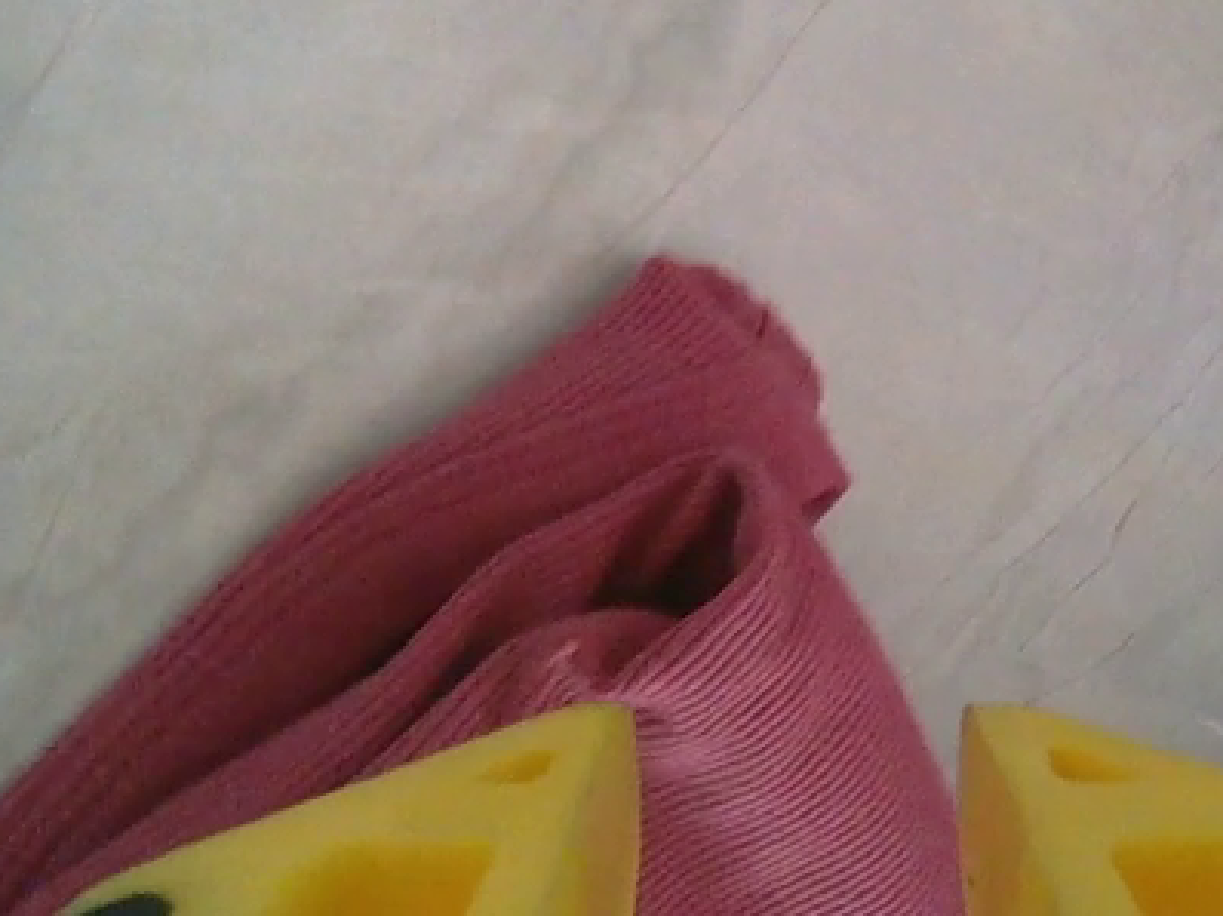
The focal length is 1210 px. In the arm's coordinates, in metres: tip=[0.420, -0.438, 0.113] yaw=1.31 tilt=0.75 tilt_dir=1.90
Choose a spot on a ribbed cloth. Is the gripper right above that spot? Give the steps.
Ribbed cloth: at (594, 585)
Going straight down, the gripper lands at: (464, 579)
Error right in the image ≈ 0.017 m
Error up in the image ≈ -0.004 m
Image right, in the arm's axes = (cos(yaw), sin(yaw)) = (cos(1.31), sin(1.31)) = (0.258, 0.966)
Image up, in the arm's axes = (-sin(yaw), cos(yaw)) = (-0.966, 0.258)
Move = error right × image right + error up × image up = 0.017 × (0.258, 0.966) + (-0.004) × (-0.966, 0.258) = (0.008, 0.015) m
New position = tip + move = (0.420, -0.438) + (0.008, 0.015) = (0.428, -0.423) m
Length of the move = √(0.008² + 0.015²) = 0.017 m
Lined up (within 0.02 m)? 0.017 < 0.02, so yes
